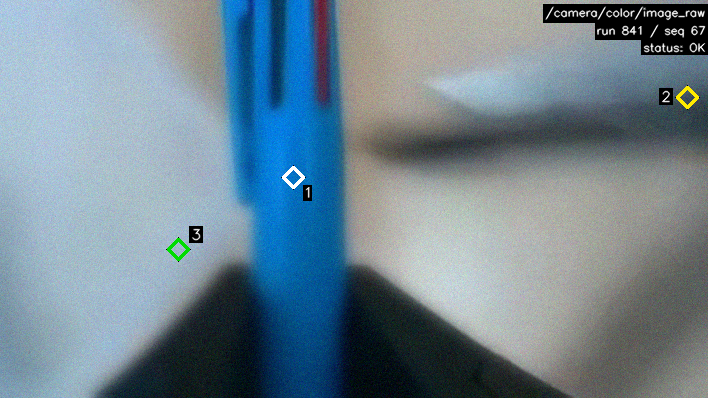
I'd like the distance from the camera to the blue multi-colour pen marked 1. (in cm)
9.2
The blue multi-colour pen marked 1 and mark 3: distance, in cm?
15.7
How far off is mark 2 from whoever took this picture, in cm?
17.9
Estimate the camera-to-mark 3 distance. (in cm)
23.7
